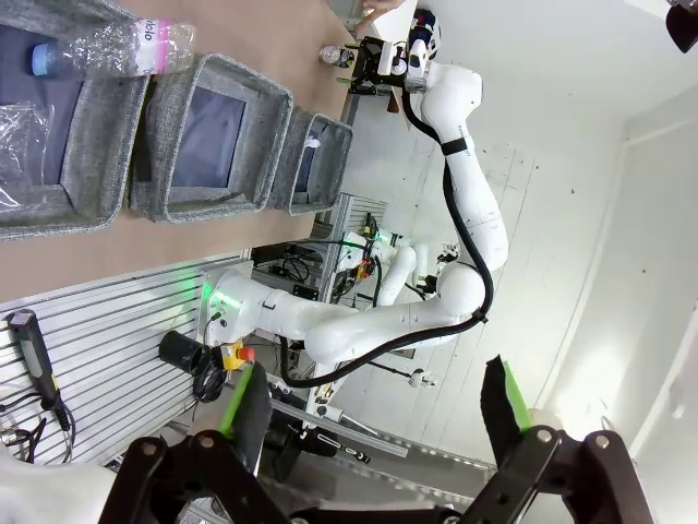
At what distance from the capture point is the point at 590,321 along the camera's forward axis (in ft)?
9.832

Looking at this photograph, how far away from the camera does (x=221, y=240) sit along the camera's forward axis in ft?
2.391

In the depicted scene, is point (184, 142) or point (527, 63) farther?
point (527, 63)

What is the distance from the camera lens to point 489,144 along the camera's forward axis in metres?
3.348

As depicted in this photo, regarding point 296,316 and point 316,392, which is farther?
point 316,392

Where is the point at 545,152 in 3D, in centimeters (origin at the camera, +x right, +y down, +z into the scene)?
(173.6, -104.3, 319.2)

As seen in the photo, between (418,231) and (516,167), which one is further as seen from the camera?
(418,231)

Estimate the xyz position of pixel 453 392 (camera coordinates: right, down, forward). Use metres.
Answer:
(1.031, 1.287, 3.886)

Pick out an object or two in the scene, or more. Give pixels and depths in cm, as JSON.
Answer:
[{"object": "baskets", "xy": [263, 143], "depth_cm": 68.2}, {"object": "pink-labelled bottle", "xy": [121, 45], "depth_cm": 28.0}]

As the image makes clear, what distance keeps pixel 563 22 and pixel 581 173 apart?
171.5cm

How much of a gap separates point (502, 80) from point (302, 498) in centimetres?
409.8

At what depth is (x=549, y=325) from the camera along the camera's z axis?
11.324 feet

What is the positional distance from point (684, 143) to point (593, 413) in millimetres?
1957

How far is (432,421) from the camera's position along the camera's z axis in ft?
13.219

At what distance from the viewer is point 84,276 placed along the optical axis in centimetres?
42.9

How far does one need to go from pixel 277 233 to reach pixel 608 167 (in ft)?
10.927

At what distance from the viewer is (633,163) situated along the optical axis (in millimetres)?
2652

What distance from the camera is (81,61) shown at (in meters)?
0.276
